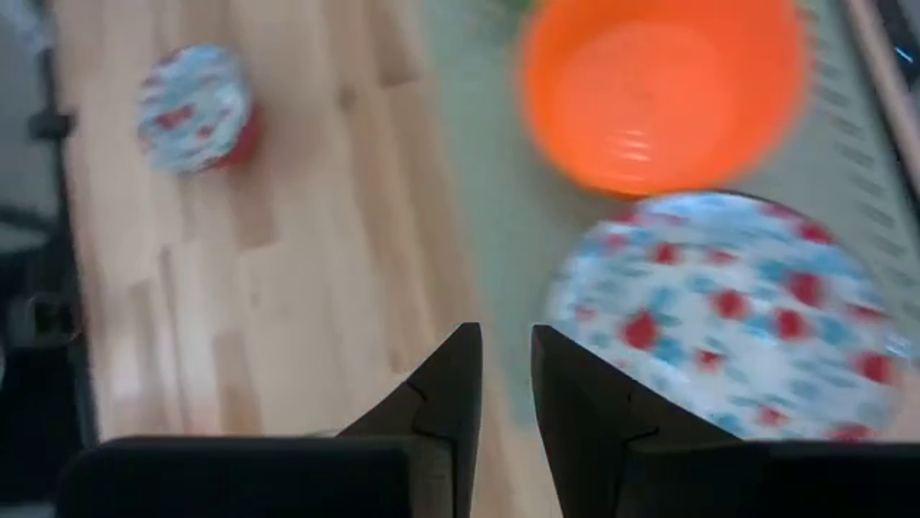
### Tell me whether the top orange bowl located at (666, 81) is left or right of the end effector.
right

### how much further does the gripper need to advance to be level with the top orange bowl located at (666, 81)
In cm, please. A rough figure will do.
15

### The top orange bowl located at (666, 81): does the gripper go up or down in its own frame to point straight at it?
up

